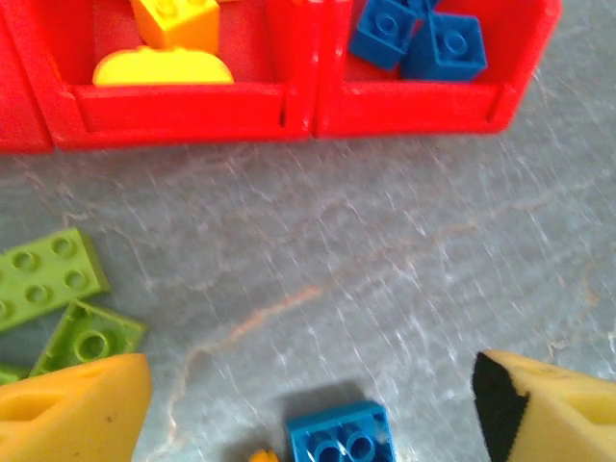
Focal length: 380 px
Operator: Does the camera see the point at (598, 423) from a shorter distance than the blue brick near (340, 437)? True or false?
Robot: true
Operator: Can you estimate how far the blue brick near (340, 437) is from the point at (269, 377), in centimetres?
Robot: about 4.5 centimetres
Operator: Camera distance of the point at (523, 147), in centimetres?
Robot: about 26.2 centimetres
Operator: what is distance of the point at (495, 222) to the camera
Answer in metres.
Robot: about 0.245 metres
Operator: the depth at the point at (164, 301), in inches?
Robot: about 7.6 inches
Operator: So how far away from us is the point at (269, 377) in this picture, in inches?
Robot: about 7.7 inches
